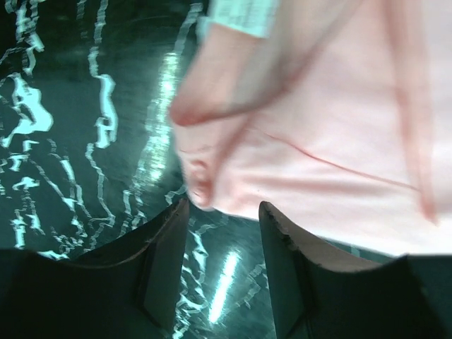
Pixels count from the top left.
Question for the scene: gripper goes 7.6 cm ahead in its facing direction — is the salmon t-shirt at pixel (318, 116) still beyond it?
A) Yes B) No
B) No
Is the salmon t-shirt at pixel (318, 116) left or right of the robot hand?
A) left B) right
B) right
